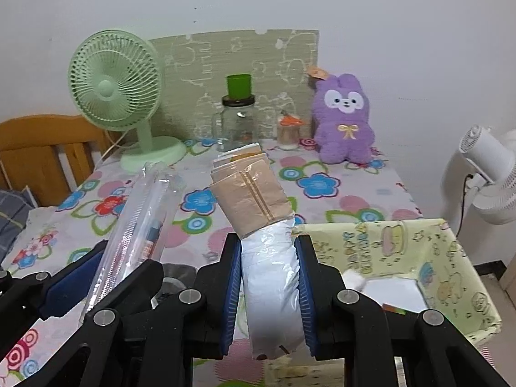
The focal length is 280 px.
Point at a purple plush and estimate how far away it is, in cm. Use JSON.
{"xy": [344, 134], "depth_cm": 58.2}
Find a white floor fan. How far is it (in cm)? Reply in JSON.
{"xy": [508, 184], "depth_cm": 52.0}
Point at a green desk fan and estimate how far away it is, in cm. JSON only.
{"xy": [114, 75], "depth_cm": 44.7}
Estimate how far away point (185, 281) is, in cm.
30.1
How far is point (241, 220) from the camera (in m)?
0.110
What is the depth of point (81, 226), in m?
0.424
